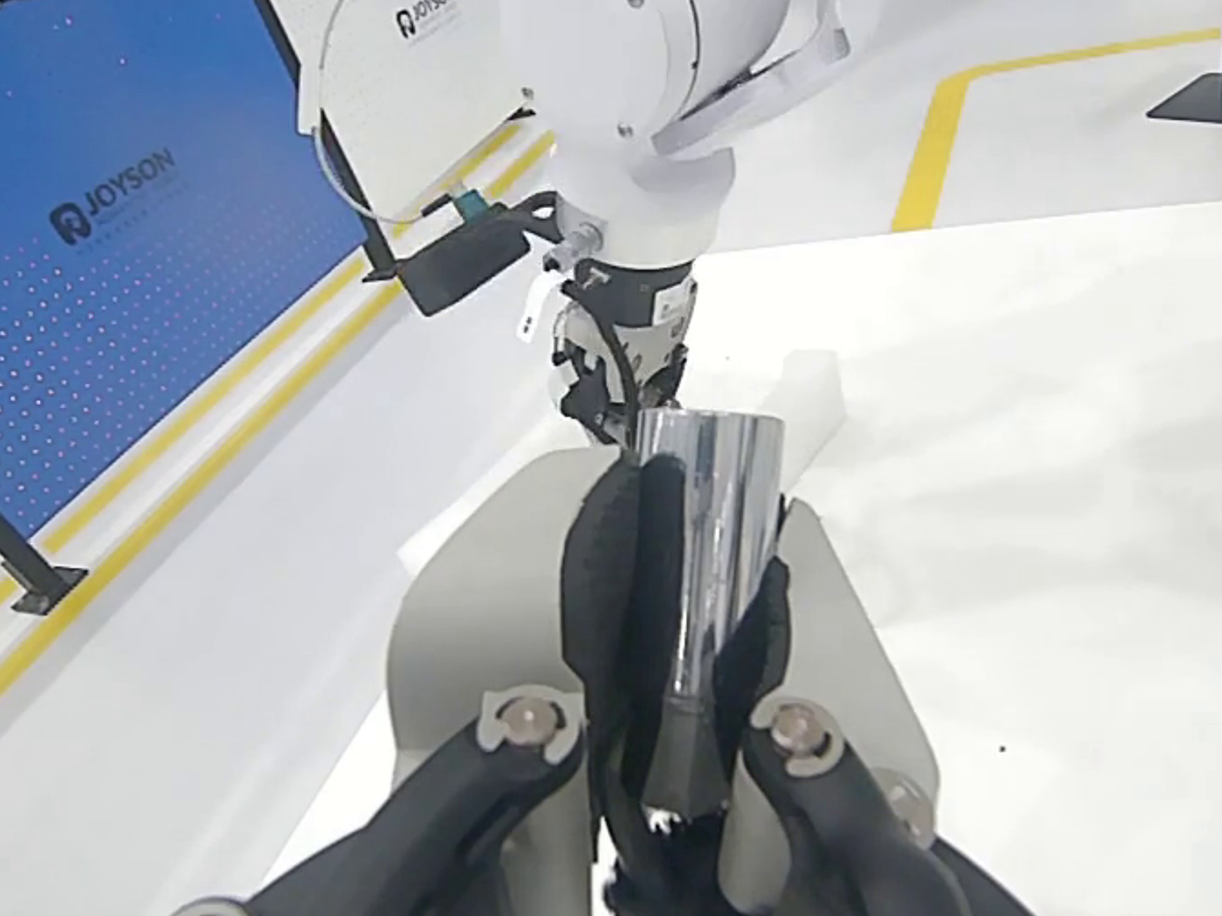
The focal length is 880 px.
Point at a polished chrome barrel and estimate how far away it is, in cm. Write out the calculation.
Pixel: (718, 465)
Opposite edges: (684, 816), (711, 411)
Apparent size = √((711 - 684)² + (816 - 411)²) = 406 px
Physical size ≈ 4.8 cm
Depth = focal length × physical size / apparent size = 880 × 4.8 / 406 = 10.4 cm
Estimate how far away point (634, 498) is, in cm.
10.6
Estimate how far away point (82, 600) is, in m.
1.93
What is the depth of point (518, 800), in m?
0.08
